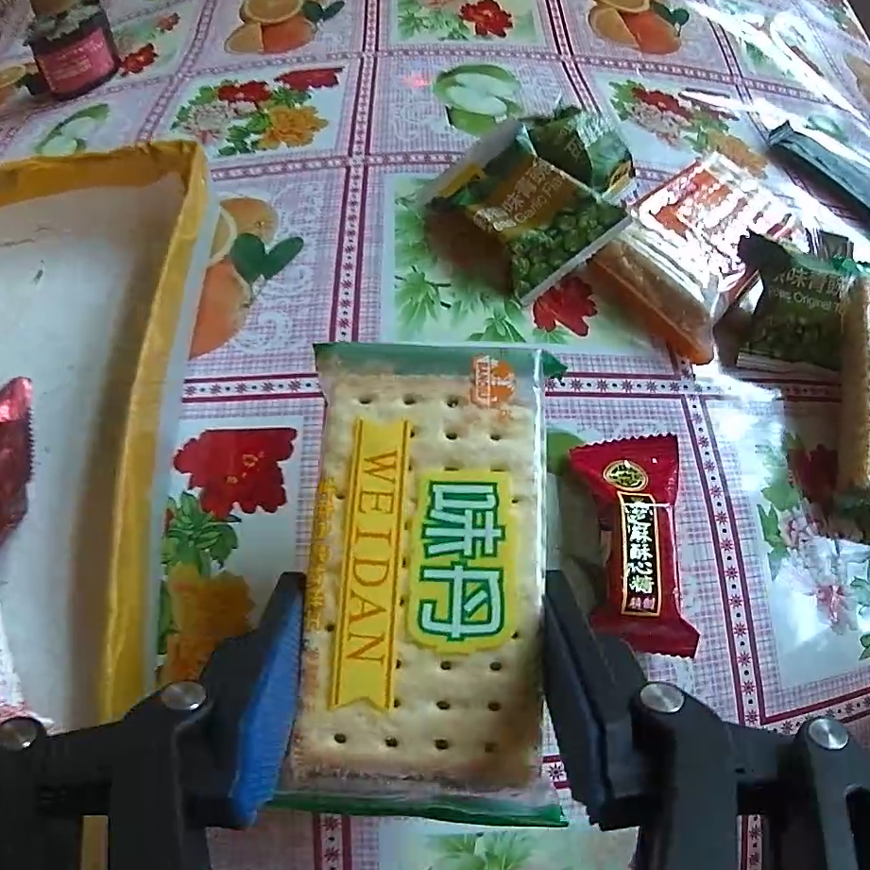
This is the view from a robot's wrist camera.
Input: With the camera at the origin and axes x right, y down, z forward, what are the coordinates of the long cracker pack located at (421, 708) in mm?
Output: (0, 47, 96)
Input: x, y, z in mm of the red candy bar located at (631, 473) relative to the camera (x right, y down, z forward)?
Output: (63, 9, 165)
